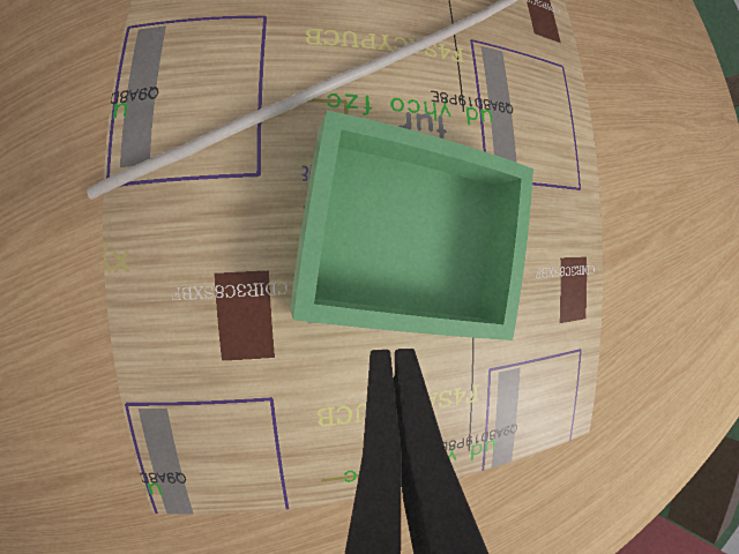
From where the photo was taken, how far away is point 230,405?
17.0 centimetres

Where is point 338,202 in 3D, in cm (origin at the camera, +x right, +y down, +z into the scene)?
(-1.5, -3.5, 17.6)

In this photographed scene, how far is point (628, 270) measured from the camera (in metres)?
0.24

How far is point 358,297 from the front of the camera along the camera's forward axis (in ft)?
0.59

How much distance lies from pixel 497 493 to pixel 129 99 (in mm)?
322

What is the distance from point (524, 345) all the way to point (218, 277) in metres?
0.18

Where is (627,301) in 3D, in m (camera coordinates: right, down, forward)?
(0.196, 0.019, 0.240)

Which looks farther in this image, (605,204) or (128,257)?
(605,204)

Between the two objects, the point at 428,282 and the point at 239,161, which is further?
the point at 428,282

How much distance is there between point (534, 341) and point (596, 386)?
80mm

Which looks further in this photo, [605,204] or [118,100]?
[605,204]

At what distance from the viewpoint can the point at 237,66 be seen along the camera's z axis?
0.530 ft

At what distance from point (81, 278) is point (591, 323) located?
308 mm

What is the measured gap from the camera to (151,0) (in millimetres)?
144

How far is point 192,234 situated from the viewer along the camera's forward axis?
0.531 feet

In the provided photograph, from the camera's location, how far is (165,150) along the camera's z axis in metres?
0.16

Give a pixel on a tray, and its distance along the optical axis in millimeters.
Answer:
[410,233], 187 millimeters

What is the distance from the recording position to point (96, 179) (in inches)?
5.79
